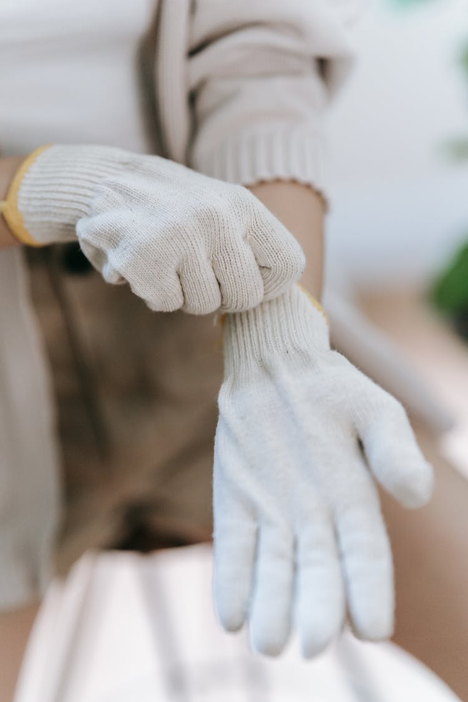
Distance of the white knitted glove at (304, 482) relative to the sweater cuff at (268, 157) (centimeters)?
26.0 centimeters
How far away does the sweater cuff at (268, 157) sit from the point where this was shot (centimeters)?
70.9 centimeters
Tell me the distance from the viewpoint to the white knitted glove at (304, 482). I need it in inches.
22.3 inches
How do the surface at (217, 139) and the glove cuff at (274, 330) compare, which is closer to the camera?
The glove cuff at (274, 330)
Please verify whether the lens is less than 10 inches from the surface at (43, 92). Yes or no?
No
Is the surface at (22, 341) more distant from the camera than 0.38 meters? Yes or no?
Yes
